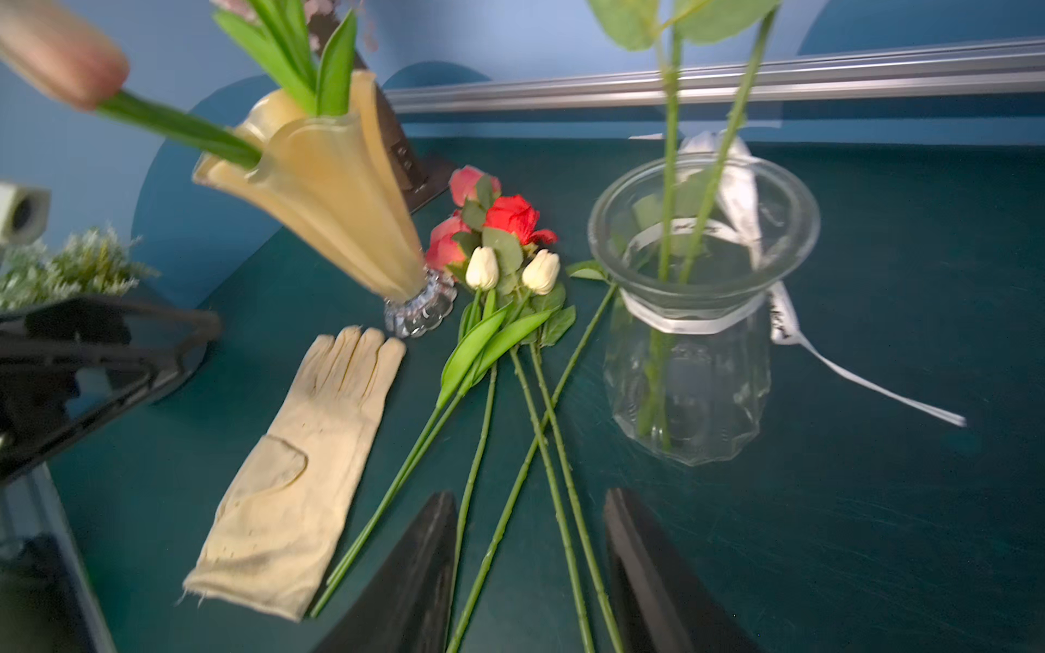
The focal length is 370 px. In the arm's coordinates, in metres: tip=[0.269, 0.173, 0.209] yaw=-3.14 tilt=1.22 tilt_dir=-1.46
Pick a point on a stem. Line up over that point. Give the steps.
Stem: at (539, 431)
Going straight down, the gripper lands at: (606, 613)
Error right in the image ≈ -0.039 m
Error up in the image ≈ 0.116 m
Image right, in the arm's axes = (cos(yaw), sin(yaw)) = (cos(-3.14), sin(-3.14)) = (-1.000, -0.002)
Image up, in the arm's axes = (-sin(yaw), cos(yaw)) = (0.002, -1.000)
Move = error right × image right + error up × image up = -0.039 × (-1.000, -0.002) + 0.116 × (0.002, -1.000) = (0.039, -0.116) m
Goal = tip + move = (0.269, 0.173) + (0.039, -0.116) = (0.308, 0.057) m
Length of the move = √(0.039² + (-0.116)²) = 0.122 m
Lined up to begin with (within 0.02 m)? 0.122 ≥ 0.02, so no
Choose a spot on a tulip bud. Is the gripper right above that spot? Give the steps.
Tulip bud: at (542, 270)
Going straight down, the gripper lands at: (606, 613)
Error right in the image ≈ -0.025 m
Error up in the image ≈ 0.269 m
Image right, in the arm's axes = (cos(yaw), sin(yaw)) = (cos(-3.14), sin(-3.14)) = (-1.000, -0.002)
Image up, in the arm's axes = (-sin(yaw), cos(yaw)) = (0.002, -1.000)
Move = error right × image right + error up × image up = -0.025 × (-1.000, -0.002) + 0.269 × (0.002, -1.000) = (0.026, -0.269) m
Goal = tip + move = (0.269, 0.173) + (0.026, -0.269) = (0.295, -0.096) m
Length of the move = √(0.026² + (-0.269)²) = 0.270 m
Lined up (within 0.02 m)? 0.270 ≥ 0.02, so no
